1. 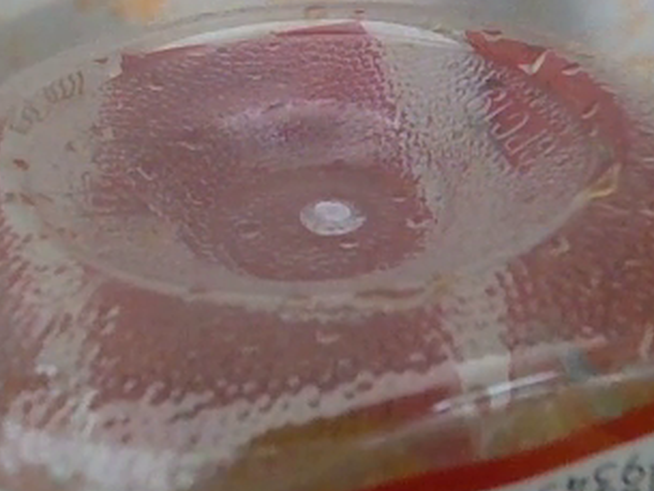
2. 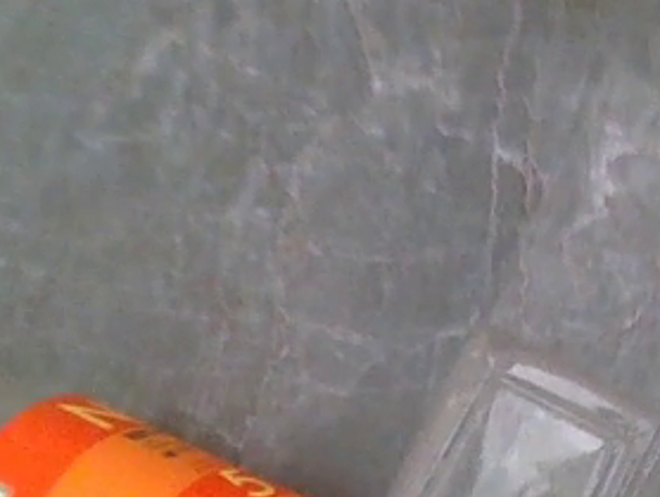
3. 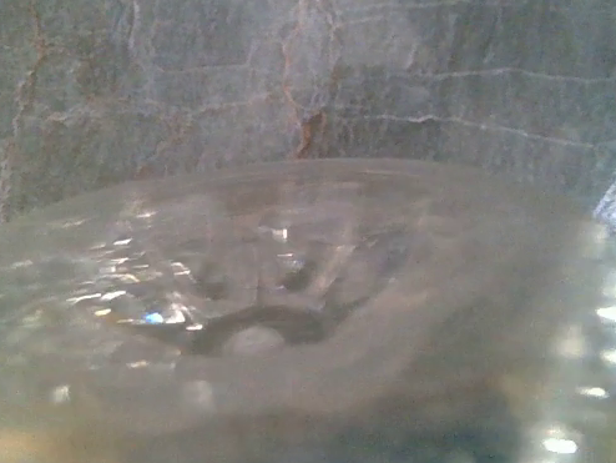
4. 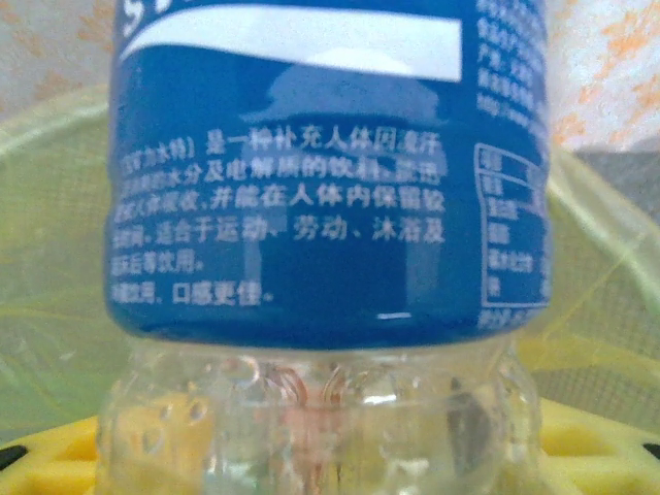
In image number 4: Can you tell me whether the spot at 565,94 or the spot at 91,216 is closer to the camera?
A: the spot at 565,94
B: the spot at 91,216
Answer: B: the spot at 91,216
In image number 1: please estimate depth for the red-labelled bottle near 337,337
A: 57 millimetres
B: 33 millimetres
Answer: A: 57 millimetres
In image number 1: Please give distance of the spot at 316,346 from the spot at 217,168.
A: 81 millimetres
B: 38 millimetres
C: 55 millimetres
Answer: B: 38 millimetres
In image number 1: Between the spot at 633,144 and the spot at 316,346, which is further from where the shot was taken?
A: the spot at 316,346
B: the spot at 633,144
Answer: B: the spot at 633,144
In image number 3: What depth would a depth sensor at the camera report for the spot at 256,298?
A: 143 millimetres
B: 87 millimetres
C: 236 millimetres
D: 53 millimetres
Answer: B: 87 millimetres
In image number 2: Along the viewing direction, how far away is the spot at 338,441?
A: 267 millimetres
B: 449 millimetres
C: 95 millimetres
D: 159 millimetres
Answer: A: 267 millimetres
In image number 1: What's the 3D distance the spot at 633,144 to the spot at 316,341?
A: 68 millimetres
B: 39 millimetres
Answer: B: 39 millimetres
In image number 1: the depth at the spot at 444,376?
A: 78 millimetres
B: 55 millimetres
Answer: B: 55 millimetres
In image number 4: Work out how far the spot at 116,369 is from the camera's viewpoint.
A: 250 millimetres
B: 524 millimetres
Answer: A: 250 millimetres
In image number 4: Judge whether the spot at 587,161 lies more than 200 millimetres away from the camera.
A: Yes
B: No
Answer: A: Yes
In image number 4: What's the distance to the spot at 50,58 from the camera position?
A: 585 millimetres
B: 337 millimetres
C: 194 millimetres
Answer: B: 337 millimetres
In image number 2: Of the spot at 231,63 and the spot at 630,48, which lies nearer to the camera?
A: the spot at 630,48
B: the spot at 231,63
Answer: A: the spot at 630,48
